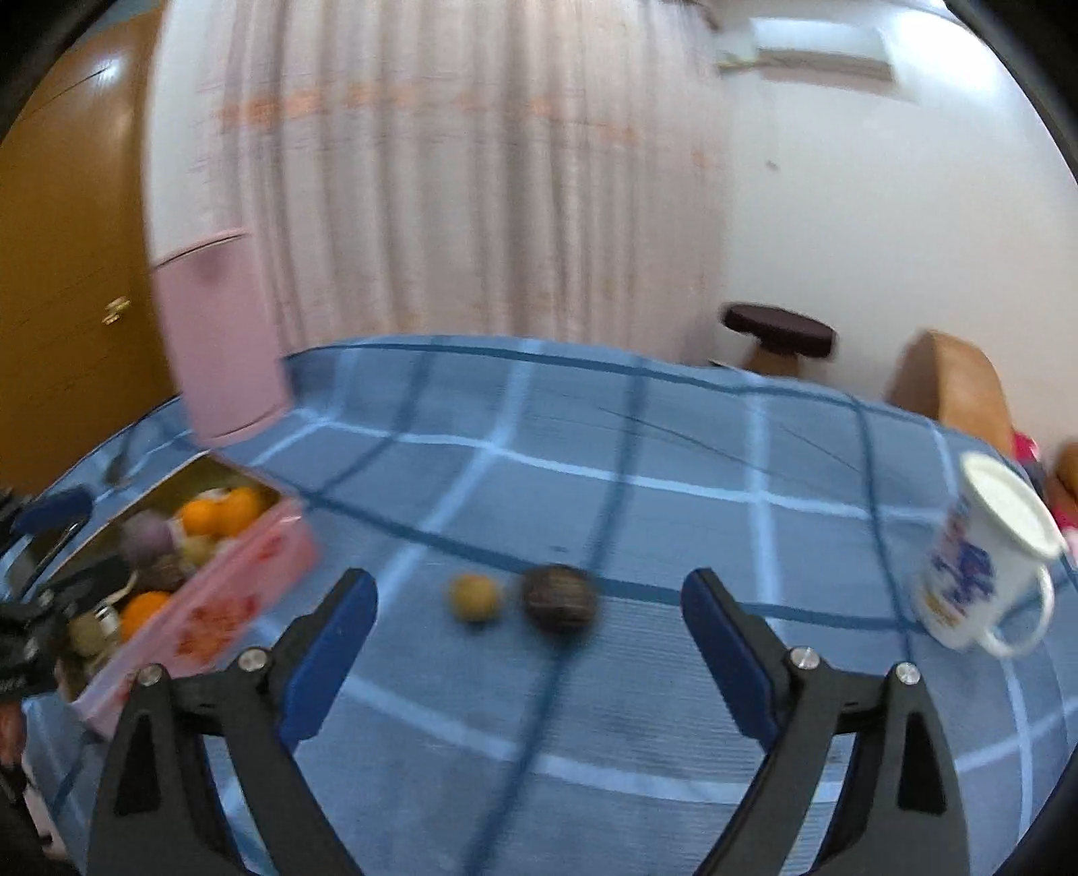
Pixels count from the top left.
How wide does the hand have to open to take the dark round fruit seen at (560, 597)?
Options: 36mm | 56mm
36mm
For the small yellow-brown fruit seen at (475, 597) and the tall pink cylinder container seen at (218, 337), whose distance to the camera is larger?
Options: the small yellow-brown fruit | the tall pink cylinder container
the tall pink cylinder container
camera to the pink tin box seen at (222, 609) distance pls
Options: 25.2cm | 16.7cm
16.7cm
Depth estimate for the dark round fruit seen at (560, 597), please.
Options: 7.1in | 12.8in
7.1in
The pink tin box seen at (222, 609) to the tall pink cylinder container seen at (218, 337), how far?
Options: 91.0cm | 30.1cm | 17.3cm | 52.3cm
30.1cm
